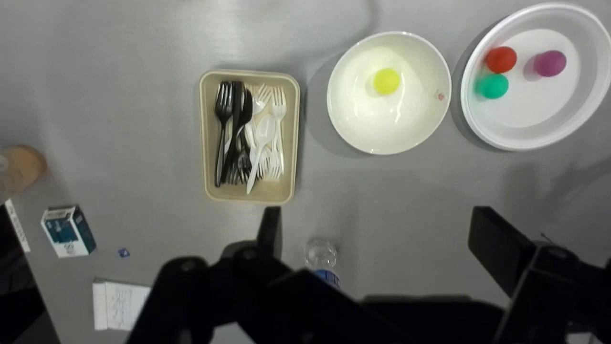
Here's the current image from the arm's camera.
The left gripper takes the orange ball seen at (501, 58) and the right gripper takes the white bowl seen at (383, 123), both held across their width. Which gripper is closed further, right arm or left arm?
Left arm

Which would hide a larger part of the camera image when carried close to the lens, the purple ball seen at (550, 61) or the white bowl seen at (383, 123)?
The white bowl

